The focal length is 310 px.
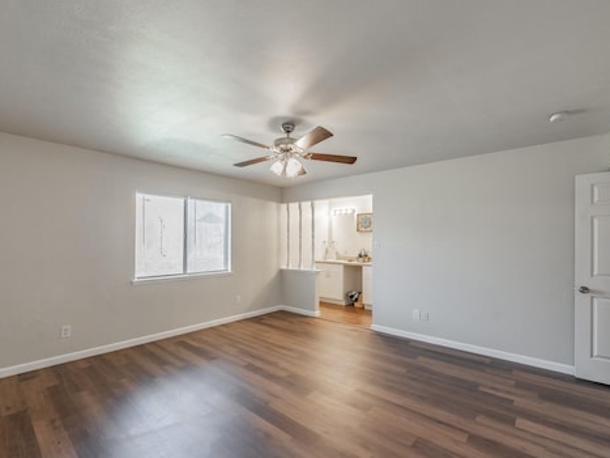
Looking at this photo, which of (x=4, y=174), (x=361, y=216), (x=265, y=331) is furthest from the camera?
(x=361, y=216)

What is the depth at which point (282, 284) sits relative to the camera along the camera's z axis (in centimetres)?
608

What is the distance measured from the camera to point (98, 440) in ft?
6.55

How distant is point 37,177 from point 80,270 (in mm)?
1075

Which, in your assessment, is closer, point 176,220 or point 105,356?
point 105,356

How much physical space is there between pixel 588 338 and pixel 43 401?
5028 mm

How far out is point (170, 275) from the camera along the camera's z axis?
441 cm

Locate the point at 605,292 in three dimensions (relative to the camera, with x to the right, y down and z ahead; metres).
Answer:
(2.84, 0.61, 3.05)

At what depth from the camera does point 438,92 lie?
2342mm

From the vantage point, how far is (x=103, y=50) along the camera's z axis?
1.80 metres

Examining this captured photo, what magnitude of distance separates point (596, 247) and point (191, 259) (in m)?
4.82

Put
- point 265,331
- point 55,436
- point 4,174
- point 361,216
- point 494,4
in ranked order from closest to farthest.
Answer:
point 494,4 → point 55,436 → point 4,174 → point 265,331 → point 361,216

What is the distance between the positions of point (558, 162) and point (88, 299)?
5.42 metres

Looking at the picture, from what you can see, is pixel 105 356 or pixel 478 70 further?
pixel 105 356

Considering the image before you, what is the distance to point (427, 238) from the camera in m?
4.28

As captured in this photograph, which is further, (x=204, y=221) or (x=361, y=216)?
(x=361, y=216)

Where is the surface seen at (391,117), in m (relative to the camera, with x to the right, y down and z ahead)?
(0.73, -0.95, 2.77)

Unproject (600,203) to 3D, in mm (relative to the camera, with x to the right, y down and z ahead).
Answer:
(2795, -228, 3100)

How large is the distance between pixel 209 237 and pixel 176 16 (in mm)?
3776

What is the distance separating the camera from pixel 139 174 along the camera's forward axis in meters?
4.05

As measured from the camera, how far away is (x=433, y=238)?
13.9 feet

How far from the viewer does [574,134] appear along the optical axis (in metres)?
3.22

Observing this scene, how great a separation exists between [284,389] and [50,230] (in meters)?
2.98
